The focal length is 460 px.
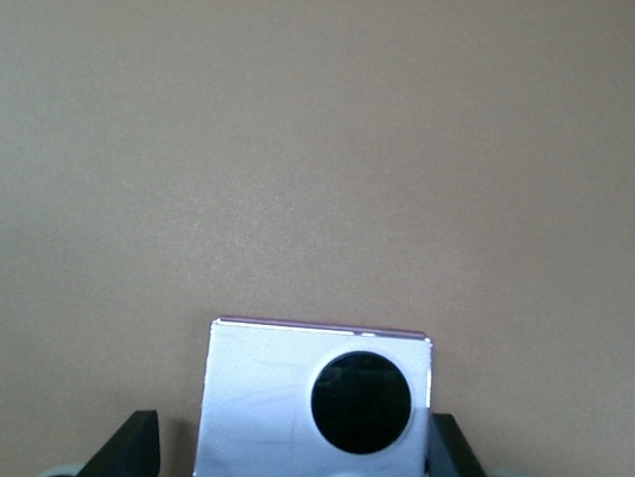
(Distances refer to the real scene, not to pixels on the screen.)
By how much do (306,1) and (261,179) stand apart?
0.083 meters

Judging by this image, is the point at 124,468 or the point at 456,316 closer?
the point at 124,468

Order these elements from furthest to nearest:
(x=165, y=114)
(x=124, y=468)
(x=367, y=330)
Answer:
(x=165, y=114), (x=367, y=330), (x=124, y=468)

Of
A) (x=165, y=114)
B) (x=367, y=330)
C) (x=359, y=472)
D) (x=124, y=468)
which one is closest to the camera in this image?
(x=124, y=468)

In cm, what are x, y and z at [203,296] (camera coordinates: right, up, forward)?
(-4.3, -2.2, 17.3)

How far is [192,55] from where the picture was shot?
0.197 m

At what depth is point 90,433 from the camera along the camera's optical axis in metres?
0.163

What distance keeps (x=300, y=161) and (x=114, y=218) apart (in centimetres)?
7.6

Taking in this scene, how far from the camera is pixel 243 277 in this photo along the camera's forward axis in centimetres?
17.5

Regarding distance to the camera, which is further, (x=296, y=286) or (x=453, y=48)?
(x=453, y=48)

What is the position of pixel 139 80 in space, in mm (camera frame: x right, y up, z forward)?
(-74, 66, 195)

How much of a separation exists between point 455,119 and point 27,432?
0.201 metres

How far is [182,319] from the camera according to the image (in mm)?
172

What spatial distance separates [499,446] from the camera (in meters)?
0.158

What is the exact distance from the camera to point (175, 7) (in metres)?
0.202

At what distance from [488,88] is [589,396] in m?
0.126

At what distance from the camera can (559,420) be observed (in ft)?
0.522

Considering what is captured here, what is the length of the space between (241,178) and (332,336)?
7.3 centimetres

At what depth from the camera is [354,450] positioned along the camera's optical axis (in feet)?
0.475

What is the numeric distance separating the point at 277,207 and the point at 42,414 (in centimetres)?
11.5

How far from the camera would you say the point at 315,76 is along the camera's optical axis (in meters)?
0.193

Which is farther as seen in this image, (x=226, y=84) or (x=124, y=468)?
(x=226, y=84)

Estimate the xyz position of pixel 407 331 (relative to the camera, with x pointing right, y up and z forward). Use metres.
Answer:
(0.033, -0.034, 0.166)
